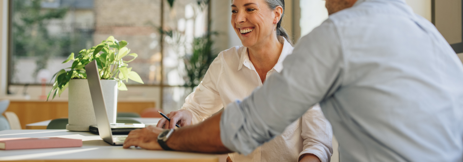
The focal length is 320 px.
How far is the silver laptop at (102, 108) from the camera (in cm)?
102.4
